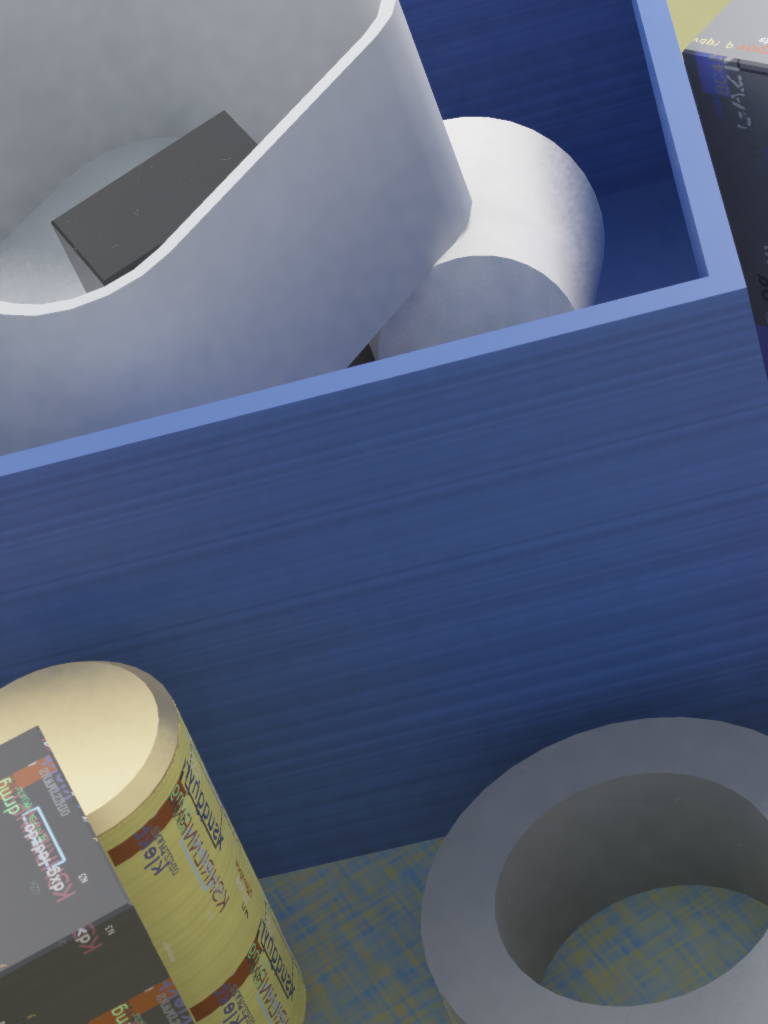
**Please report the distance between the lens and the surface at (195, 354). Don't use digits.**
Seventy centimetres.

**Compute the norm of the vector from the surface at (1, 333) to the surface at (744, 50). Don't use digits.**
Twenty-two centimetres.

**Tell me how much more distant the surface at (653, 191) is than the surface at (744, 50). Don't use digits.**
Twenty-four centimetres.

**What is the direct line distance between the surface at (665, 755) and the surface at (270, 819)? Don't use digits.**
Twelve centimetres.

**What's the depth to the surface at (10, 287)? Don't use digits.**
Eighty-four centimetres.

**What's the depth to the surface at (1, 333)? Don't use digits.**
Seventy centimetres.

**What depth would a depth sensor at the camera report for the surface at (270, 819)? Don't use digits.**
Seventy-six centimetres.

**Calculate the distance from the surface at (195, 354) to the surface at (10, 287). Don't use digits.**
Sixteen centimetres.

